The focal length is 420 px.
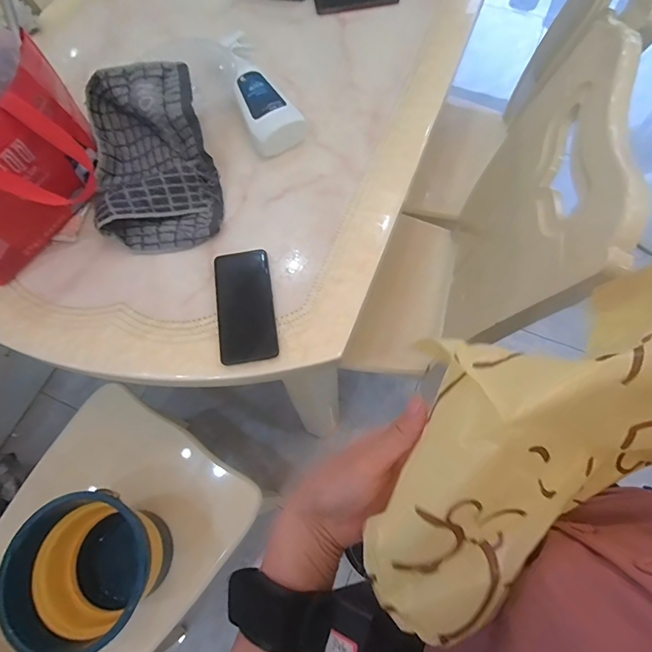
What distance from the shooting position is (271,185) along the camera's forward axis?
669 millimetres

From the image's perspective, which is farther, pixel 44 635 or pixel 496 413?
pixel 44 635

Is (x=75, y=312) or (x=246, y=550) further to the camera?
(x=246, y=550)

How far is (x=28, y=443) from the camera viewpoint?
1.321m

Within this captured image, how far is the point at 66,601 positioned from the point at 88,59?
997 mm

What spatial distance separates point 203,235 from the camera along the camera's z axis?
2.031 ft

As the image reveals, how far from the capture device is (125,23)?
0.860 m

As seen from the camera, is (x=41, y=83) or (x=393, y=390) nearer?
(x=41, y=83)

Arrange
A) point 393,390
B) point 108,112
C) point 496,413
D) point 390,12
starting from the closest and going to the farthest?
1. point 496,413
2. point 108,112
3. point 390,12
4. point 393,390

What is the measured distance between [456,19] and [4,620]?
1.280m

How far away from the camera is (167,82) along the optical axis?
2.117ft

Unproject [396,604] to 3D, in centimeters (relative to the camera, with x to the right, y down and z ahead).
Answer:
(3.8, 15.0, 22.4)

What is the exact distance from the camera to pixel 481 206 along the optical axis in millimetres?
1000

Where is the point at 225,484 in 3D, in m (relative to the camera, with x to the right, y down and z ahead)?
(-0.203, 0.320, 0.839)

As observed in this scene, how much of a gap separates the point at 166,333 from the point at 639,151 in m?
2.083

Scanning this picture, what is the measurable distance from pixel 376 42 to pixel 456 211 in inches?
17.62

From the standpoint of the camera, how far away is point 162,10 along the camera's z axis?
0.850 meters

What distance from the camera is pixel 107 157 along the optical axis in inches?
25.92

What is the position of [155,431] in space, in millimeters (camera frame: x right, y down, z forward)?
(-350, 217, 851)

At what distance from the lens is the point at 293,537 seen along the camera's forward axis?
27.2 cm

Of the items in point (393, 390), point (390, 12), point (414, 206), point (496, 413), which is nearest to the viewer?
point (496, 413)

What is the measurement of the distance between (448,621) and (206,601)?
4.003 feet

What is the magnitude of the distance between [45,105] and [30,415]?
114.7 centimetres
